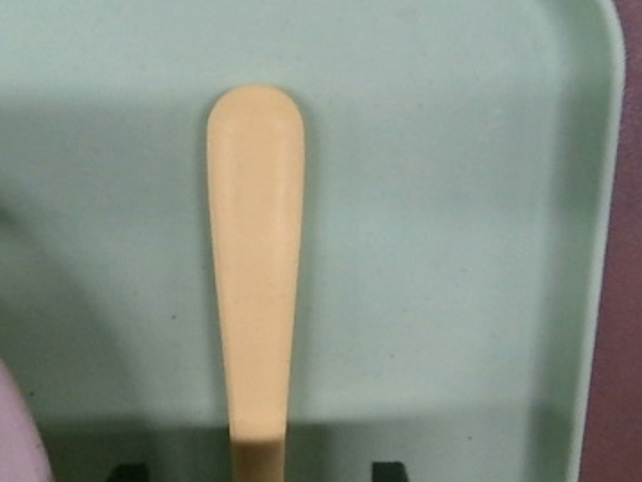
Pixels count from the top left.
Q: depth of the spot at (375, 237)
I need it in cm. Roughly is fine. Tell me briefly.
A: 17 cm.
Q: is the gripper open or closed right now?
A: it's open, with its two dark tips spread apart.
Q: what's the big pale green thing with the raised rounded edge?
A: a tray
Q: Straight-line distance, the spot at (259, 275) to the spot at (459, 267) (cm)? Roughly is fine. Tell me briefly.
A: My estimate is 5 cm.
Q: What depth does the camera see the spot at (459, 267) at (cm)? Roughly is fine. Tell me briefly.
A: Close to 17 cm.
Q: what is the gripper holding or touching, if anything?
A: it doesn't look like it's holding anything.
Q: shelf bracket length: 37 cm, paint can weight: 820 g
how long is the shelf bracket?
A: the shelf bracket is 37 cm long.
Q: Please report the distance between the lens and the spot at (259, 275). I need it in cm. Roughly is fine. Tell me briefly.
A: Depth: 16 cm.
